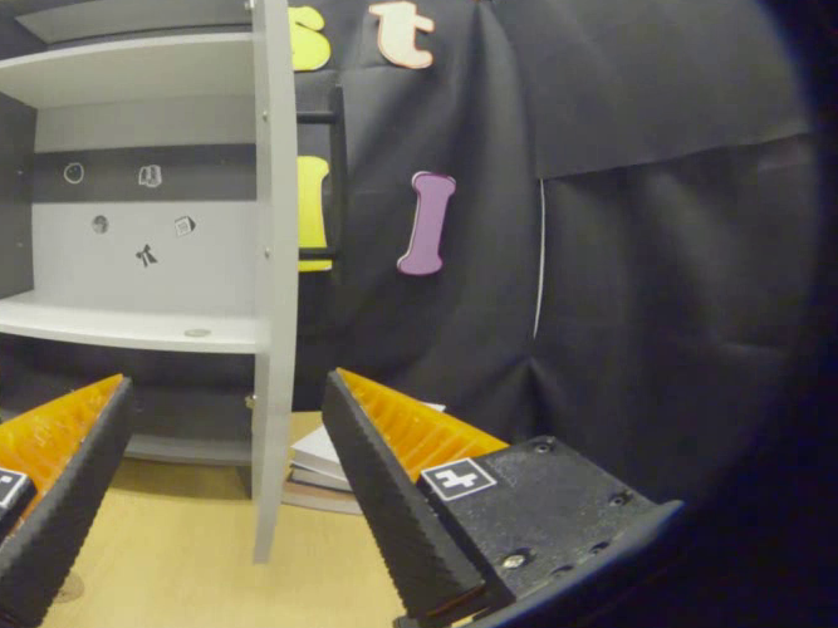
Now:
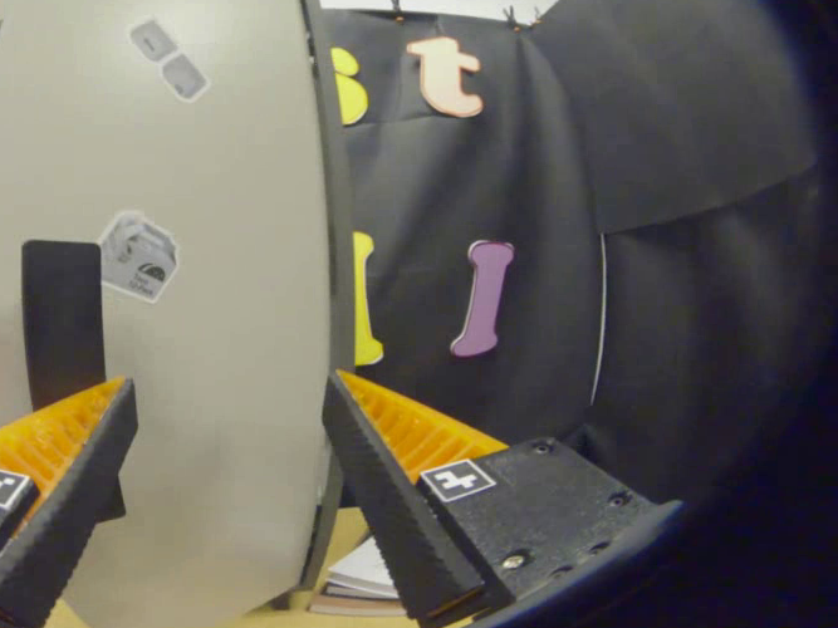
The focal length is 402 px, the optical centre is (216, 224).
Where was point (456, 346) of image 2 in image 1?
[402, 263]
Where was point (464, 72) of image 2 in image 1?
[418, 31]
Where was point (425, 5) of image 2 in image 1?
out of view
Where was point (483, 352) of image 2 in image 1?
[427, 273]
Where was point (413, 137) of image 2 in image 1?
[369, 83]
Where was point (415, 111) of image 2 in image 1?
[371, 61]
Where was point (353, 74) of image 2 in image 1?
[319, 29]
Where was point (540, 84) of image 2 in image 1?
[492, 45]
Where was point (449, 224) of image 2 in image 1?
[396, 157]
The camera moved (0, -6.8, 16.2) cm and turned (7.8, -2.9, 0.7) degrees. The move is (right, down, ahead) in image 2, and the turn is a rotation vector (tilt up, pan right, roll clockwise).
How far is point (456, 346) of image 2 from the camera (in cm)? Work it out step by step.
Match in image 1: (402, 263)
Lens distortion: too large to triangulate
Depth by eye ~ 71.5 cm
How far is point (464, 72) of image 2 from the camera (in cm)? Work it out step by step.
Match in image 1: (418, 31)
Lens distortion: too large to triangulate
Depth by eye ~ 80.6 cm
